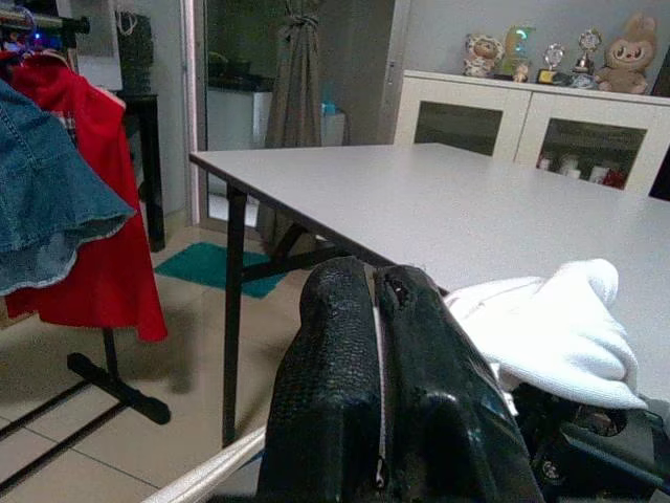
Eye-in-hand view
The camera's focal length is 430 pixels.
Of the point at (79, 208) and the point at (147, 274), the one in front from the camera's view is the point at (79, 208).
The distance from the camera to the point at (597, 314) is 14 centimeters.
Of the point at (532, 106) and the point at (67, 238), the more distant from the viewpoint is the point at (532, 106).
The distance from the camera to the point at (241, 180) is 64 centimeters.
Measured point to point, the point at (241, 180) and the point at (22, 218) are 37 centimeters apart.
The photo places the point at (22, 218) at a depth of 68 centimeters.
